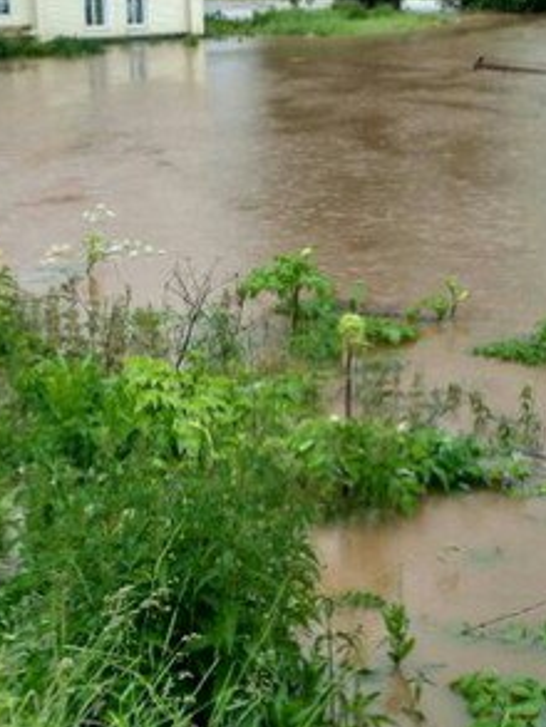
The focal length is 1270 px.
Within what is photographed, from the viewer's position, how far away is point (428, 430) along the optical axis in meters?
5.70

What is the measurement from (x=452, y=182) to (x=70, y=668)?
10.7m

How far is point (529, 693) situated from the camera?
3895 millimetres

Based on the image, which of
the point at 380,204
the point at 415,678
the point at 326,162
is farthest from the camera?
the point at 326,162

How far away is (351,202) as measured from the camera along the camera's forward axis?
1186 centimetres

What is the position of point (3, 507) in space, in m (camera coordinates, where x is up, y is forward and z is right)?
(-0.44, 4.11, -0.84)

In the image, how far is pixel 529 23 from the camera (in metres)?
40.1

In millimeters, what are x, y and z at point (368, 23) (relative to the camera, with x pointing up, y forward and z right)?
(10559, 38530, 2949)

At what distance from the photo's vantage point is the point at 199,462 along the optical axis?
4442mm

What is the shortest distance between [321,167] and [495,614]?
392 inches

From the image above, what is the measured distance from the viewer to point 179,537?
134 inches

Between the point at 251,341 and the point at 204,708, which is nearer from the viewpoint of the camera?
the point at 204,708

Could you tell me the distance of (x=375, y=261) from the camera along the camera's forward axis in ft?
31.3

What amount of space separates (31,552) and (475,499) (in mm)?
2394

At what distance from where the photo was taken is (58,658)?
2924 millimetres

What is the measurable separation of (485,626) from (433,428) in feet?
5.37

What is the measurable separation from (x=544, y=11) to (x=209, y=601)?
44259 millimetres

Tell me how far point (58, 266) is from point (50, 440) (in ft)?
15.2

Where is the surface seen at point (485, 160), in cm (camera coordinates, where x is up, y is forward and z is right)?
(234, 1436, 244)

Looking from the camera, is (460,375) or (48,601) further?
(460,375)

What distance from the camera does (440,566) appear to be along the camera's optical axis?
4761 mm

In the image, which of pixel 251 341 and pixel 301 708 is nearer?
pixel 301 708

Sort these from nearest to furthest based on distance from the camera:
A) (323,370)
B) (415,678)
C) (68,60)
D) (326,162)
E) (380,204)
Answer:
(415,678), (323,370), (380,204), (326,162), (68,60)
